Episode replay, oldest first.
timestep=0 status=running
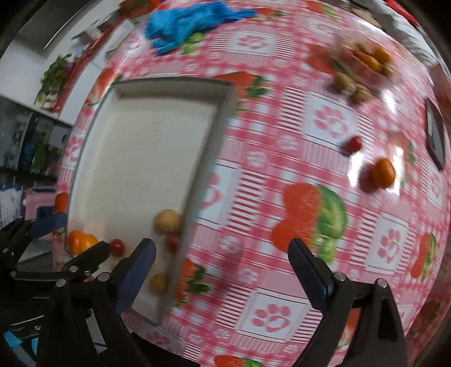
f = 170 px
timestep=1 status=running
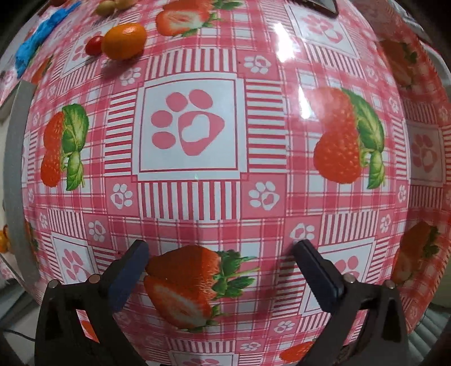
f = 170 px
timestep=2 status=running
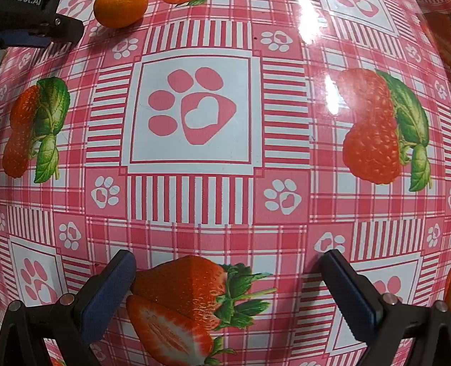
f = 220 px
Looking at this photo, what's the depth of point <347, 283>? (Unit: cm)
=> 7.5 cm
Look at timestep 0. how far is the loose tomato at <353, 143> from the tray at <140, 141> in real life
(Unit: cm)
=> 26.6 cm
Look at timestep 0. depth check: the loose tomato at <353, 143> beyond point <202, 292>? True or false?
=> false
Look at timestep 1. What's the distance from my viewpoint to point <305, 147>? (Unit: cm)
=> 10.4 cm
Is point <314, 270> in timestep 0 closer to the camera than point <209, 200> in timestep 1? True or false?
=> true
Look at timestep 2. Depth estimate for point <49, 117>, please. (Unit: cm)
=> 11.5 cm
